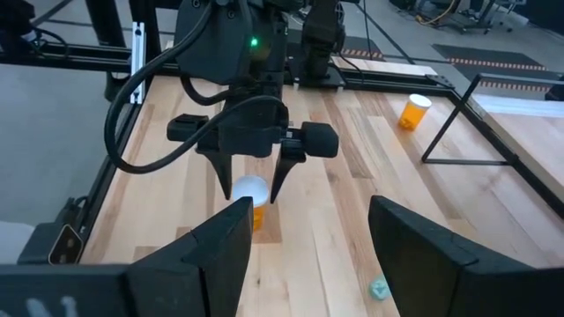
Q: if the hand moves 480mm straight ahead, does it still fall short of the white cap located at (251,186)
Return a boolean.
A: False
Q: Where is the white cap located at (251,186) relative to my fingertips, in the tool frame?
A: Move 53mm left, 95mm down and 216mm forward.
